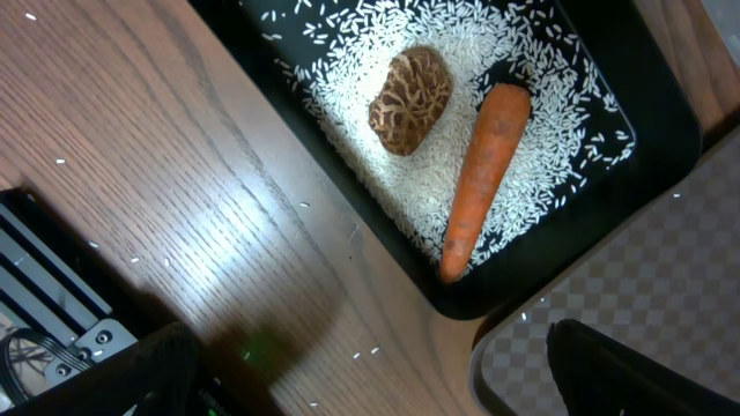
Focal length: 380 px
### farther from camera: pixel x=337, y=191 than pixel x=704, y=391?
Yep.

### How far apart, point to point, are pixel x=58, y=379 and pixel x=337, y=191? Use cm.
21 cm.

### I want to know how far pixel x=540, y=268 is from the camera. Use cm.
25 cm.

### Estimate how far from the lens pixel x=58, y=379 is. Use cm.
23 cm.

### How far away from the viewer does pixel x=594, y=237 sit? Use cm.
25 cm.

### How far into the scene is pixel x=268, y=50, counting from the camera? Use cm.
24 cm.

### how far away is pixel x=103, y=17 from the camera in this shot
Use cm.
23 cm.

